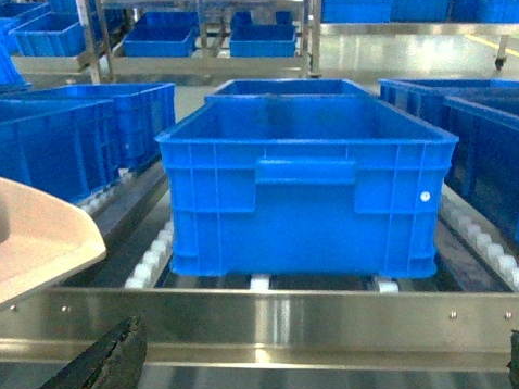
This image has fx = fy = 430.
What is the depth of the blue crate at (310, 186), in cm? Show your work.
Physical size ≈ 28.9 cm
Opposite edges: (170, 185), (439, 188)
Size in pixels = √((439 - 170)² + (188 - 185)²) = 269 px
Depth = focal length · physical size / size in pixels = 430 · 28.9 / 269 = 46.2 cm
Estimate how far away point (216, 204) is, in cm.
46.9
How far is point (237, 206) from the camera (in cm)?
47.1
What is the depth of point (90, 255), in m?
0.317
